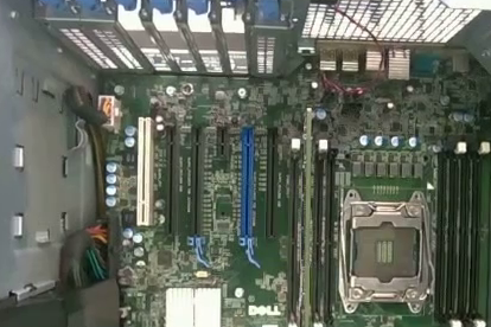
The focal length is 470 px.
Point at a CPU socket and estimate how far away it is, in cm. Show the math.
Pixel: (386, 250)
Edges: (386, 202), (386, 301)
Size in pixels = 301 − 202 = 99 px
Physical size ≈ 8.3 cm
Depth = focal length × physical size ÷ size in pixels = 470 × 8.3 ÷ 99 = 39.4 cm
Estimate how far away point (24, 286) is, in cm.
26.7
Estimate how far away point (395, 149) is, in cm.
39.2
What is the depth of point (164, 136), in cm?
38.2
